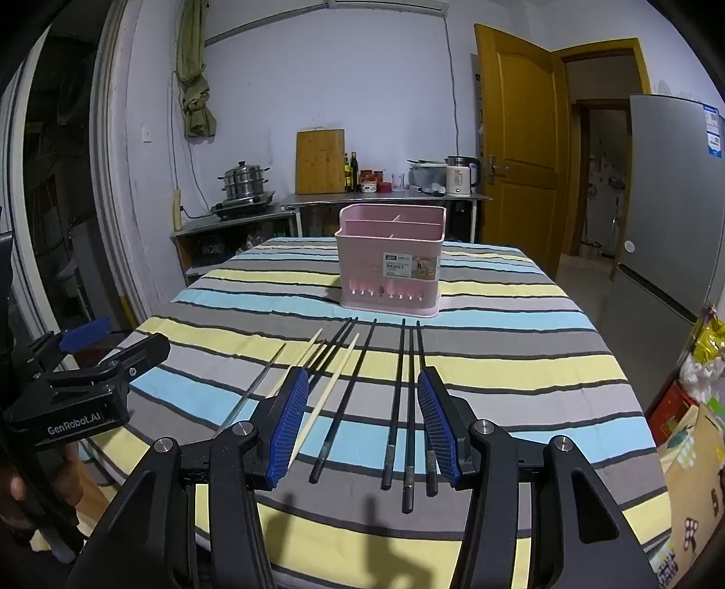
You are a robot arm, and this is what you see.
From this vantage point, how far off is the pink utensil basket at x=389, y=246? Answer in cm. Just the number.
35.2
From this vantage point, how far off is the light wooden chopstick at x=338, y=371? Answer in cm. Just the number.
29.5
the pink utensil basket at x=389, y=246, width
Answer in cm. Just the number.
13.8
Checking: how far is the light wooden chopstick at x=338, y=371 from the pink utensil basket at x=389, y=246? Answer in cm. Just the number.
16.8
